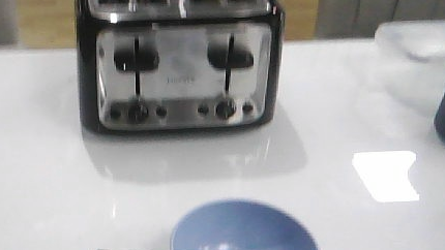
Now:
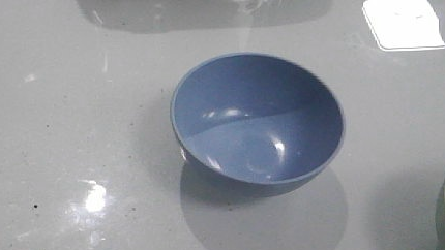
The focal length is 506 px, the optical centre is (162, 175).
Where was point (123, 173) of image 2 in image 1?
out of view
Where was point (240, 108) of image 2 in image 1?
[231, 244]
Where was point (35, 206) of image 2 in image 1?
out of view
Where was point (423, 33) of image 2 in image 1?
[389, 182]
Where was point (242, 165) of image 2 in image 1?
out of view
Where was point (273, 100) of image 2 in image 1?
[260, 237]
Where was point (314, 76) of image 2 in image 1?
[291, 216]
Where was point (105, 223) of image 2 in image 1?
out of view
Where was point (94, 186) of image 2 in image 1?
out of view
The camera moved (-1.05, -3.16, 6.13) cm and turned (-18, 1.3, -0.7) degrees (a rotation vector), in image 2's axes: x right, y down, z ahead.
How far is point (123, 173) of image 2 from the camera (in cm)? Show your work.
Same point in image 1: out of view, so can't triangulate
Estimated depth ≈ 42.4 cm
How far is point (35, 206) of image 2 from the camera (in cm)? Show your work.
Same point in image 1: out of view, so can't triangulate
Estimated depth ≈ 40.3 cm
